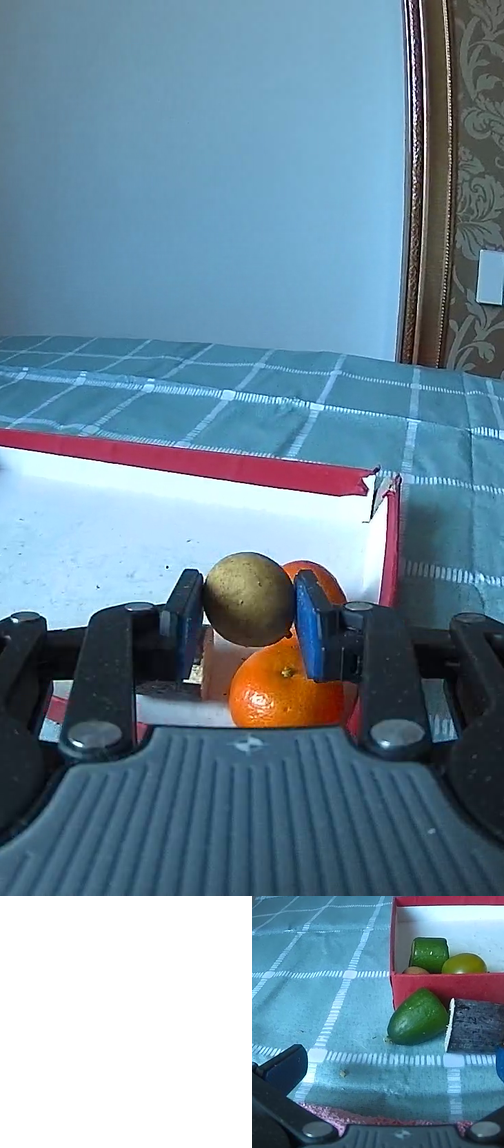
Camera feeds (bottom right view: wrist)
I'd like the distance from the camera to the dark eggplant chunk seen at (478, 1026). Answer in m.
The dark eggplant chunk seen at (478, 1026) sits about 0.156 meters away.

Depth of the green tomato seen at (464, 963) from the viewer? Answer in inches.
7.9 inches.

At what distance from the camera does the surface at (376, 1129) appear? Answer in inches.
The depth is 2.6 inches.

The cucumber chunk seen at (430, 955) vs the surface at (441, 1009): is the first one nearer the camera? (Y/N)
N

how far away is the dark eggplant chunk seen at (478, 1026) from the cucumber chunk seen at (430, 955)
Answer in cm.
Looks like 8.7 centimeters.

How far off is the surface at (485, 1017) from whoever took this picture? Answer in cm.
I'd estimate 15.7 centimeters.

